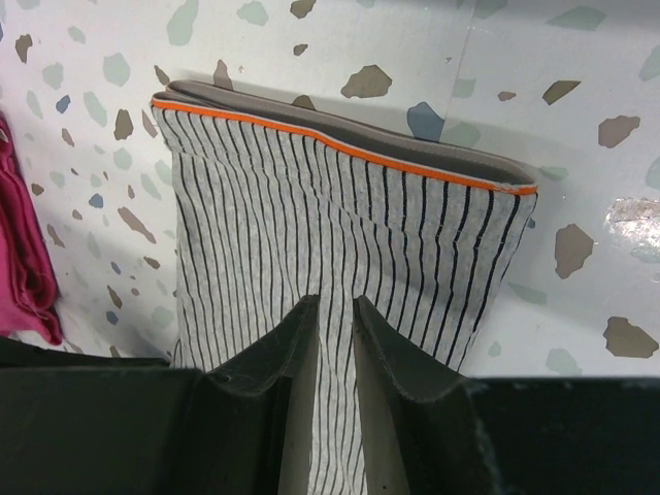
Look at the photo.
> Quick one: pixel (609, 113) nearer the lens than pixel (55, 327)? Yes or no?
Yes.
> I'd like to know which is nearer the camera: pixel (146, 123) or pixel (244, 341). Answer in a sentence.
Of the two, pixel (146, 123) and pixel (244, 341), the one nearest the camera is pixel (146, 123).
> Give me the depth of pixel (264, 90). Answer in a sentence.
In this image, the depth of pixel (264, 90) is roughly 16.6 cm.
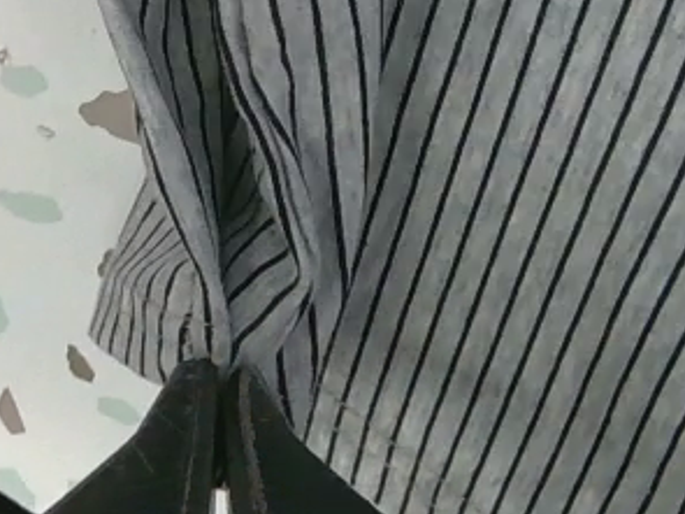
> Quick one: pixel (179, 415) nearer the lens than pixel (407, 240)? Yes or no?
Yes.
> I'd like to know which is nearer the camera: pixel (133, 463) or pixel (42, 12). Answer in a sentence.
Of the two, pixel (133, 463) and pixel (42, 12), the one nearest the camera is pixel (133, 463).
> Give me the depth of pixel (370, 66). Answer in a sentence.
In this image, the depth of pixel (370, 66) is roughly 17.2 cm.
